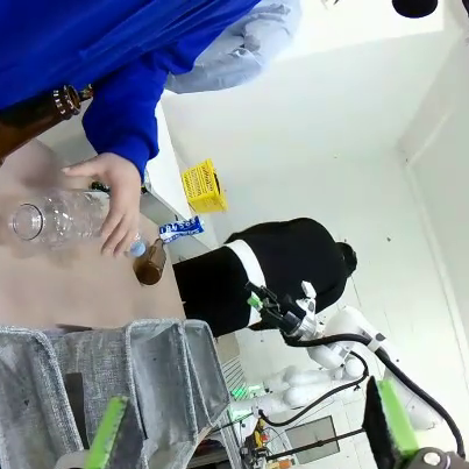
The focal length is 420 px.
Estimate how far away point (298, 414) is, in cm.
200.2
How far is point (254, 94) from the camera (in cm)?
235.6
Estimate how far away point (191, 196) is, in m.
2.273
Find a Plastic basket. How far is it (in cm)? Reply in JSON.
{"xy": [205, 197], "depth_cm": 225.2}
